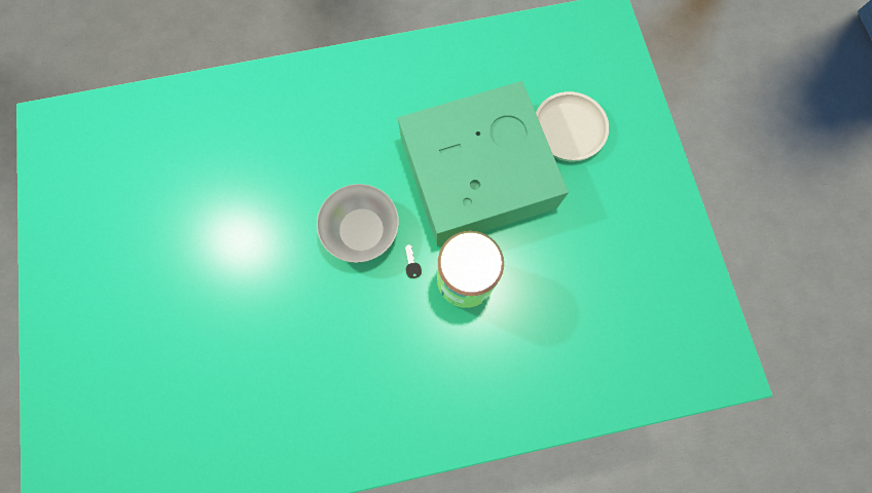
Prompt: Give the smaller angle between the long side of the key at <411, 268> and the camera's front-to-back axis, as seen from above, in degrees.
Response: 13

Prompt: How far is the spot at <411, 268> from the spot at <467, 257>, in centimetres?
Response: 12.6

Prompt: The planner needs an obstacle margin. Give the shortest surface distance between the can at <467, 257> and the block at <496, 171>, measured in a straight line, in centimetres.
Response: 1.8

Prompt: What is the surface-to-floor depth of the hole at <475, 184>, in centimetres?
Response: 0.9

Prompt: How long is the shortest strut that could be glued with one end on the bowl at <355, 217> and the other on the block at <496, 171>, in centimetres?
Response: 3.7

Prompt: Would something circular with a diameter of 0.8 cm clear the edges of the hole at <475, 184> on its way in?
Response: yes

